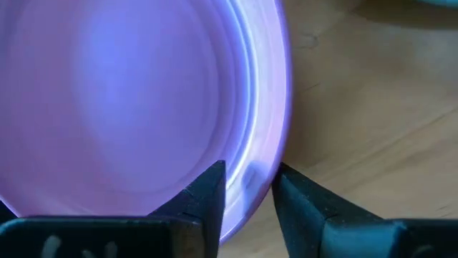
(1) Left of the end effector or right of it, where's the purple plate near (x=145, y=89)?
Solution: left
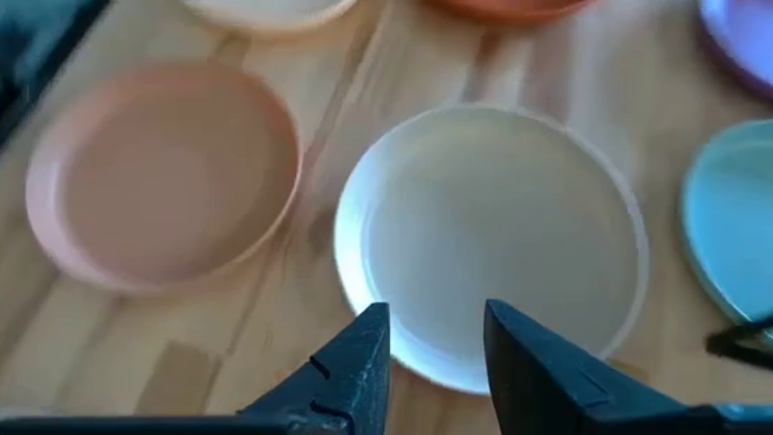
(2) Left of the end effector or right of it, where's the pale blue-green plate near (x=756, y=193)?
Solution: right
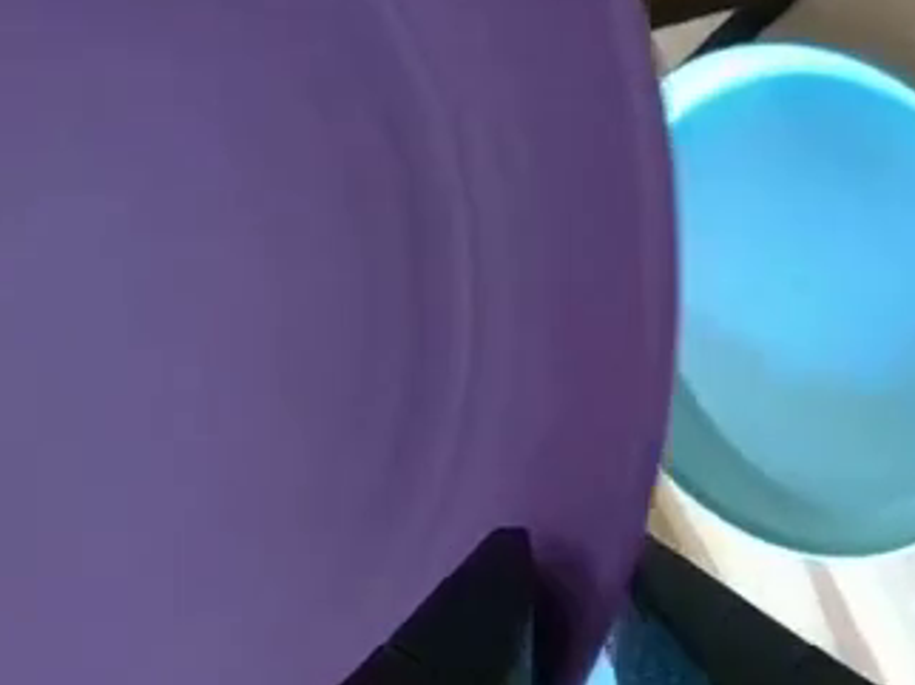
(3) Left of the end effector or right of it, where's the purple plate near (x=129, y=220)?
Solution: left
